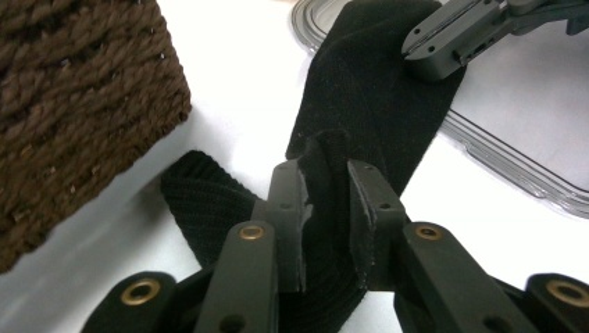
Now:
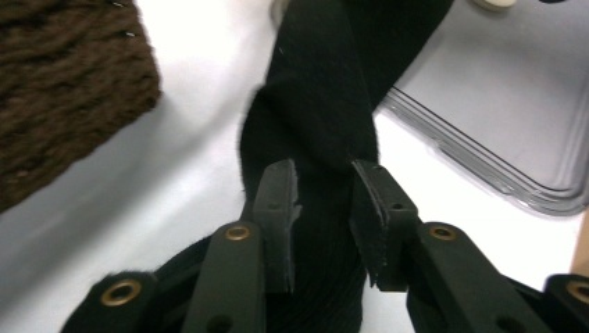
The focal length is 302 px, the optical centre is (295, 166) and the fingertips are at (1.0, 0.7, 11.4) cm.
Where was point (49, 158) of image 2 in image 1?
[94, 175]
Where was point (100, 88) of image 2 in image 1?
[137, 108]
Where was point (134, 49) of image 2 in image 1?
[166, 69]
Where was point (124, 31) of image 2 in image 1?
[157, 54]
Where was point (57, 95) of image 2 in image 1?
[101, 118]
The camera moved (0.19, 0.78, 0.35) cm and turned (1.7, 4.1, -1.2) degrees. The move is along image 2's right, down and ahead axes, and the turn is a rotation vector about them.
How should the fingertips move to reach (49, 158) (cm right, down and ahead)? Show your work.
In image 1: (94, 175)
Lens distortion: small
Without the rotation = (94, 175) rotated by (-1.7, -4.1, 1.2) degrees = (61, 180)
Parallax in y = 180 - 158 = 22 px
Pixels from centre = 180 - 166 = 14 px
Depth = (focal length × move down - pixels from centre × move ahead) / parallax = (302 × 0.78 - 14 × 0.35) / 22 = (235.56 - 4.9) / 22 = 230.66 / 22 = 10.5 cm
Right of the camera = (x - centre x) × depth / focal length = (49 - 295) × 10.5 / 302 = -8.6 cm
Down from the camera = (y - centre y) × depth / focal length = (158 - 166) × 10.5 / 302 = -0.3 cm
Offset = (right, down, depth) - fingertips = (-8.6, -0.3, 10.5) - (1.0, 0.7, 11.4) = (-9.6, -1.0, -0.9) cm
Would the fingertips close on that exact spot? no
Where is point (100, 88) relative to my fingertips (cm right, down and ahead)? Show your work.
In image 1: (137, 108)
Lens distortion: small
Without the rotation = (137, 108) rotated by (-1.7, -4.1, 1.2) degrees = (111, 111)
Parallax in y = 111 - 88 = 23 px
Pixels from centre = 111 - 166 = -55 px
Depth = (focal length × move down - pixels from centre × move ahead) / parallax = (302 × 0.78 - (-55) × 0.35) / 23 = (235.56 - (-19.25)) / 23 = 254.81 / 23 = 11.1 cm
Right of the camera = (x - centre x) × depth / focal length = (100 - 295) × 11.1 / 302 = -7.2 cm
Down from the camera = (y - centre y) × depth / focal length = (88 - 166) × 11.1 / 302 = -2.9 cm
Offset = (right, down, depth) - fingertips = (-7.2, -2.9, 11.1) - (1.0, 0.7, 11.4) = (-8.2, -3.6, -0.3) cm
Would the fingertips close on that exact spot? no
